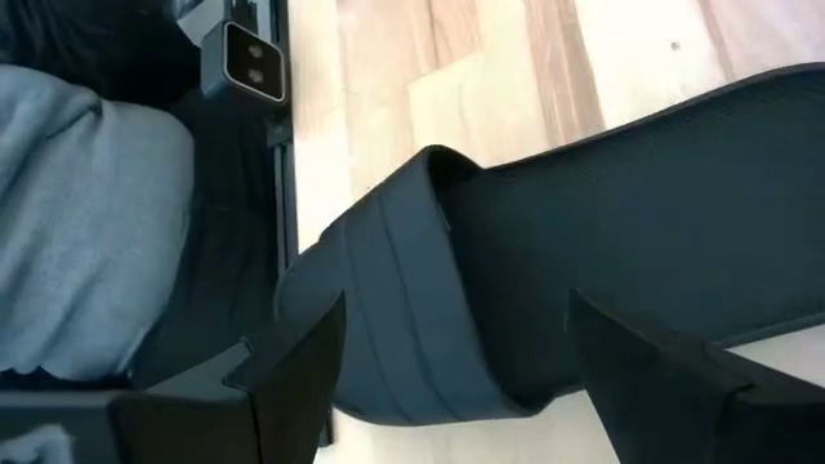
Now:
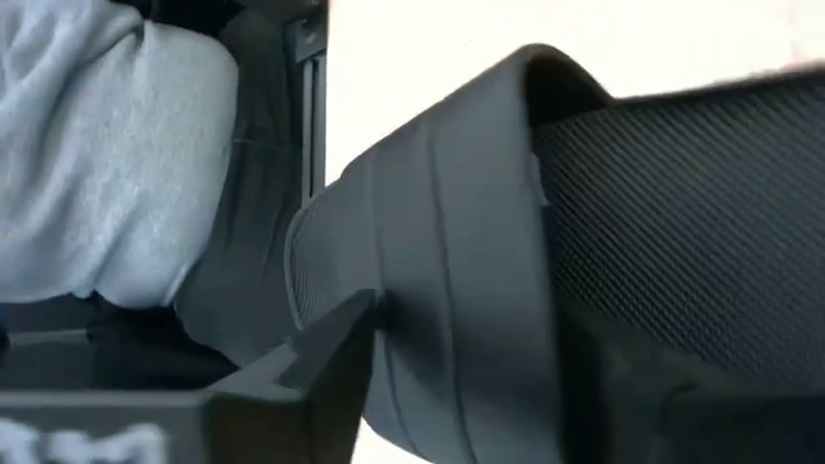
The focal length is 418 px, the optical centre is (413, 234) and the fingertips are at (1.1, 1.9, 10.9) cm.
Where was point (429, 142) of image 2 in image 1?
[380, 208]
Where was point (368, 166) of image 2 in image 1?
[344, 230]
